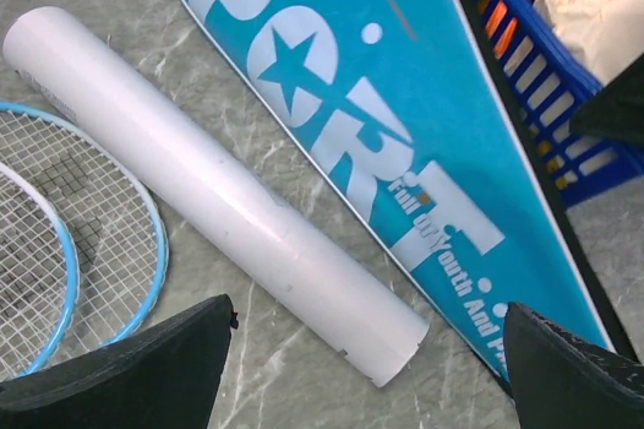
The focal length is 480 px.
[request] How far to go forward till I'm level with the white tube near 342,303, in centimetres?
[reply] About 11.7 centimetres
